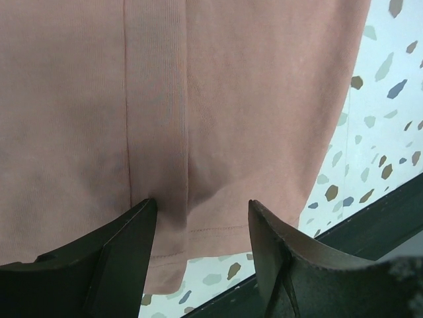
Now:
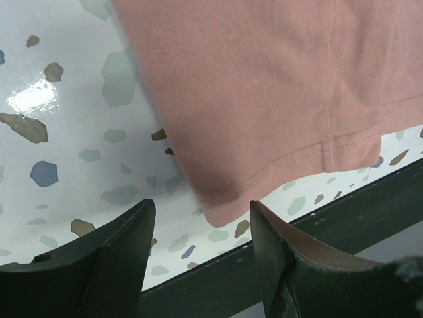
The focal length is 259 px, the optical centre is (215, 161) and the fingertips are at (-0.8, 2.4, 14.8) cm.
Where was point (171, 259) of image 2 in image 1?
[169, 305]
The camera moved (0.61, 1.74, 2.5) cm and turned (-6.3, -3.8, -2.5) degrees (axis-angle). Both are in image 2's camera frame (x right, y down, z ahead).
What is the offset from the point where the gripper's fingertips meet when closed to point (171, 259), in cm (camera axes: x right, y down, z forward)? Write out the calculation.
In image 1: (169, 305)
Lens distortion: small
Corrected for the turn = (169, 305) rotated by (6.3, 3.8, 2.5) degrees = (183, 267)
Parallax in x = 183 - 171 = 12 px
Pixels from centre = 183 - 215 = -32 px
Depth = (focal length * move right - pixels from centre * move ahead) / parallax = (259 * 0.61 - (-32) * 2.5) / 12 = (157.99 - (-80)) / 12 = 237.99 / 12 = 19.8 cm
Right of the camera = (x - centre x) * depth / focal length = (171 - 215) * 19.8 / 259 = -3.4 cm
Down from the camera = (y - centre y) * depth / focal length = (259 - 161) * 19.8 / 259 = 7.5 cm
Offset = (right, down, depth) - fingertips = (-3.4, 7.5, 19.8) - (-0.8, 2.4, 14.8) = (-2.6, 5.1, 5.0) cm
Is that point where the fingertips would close? no
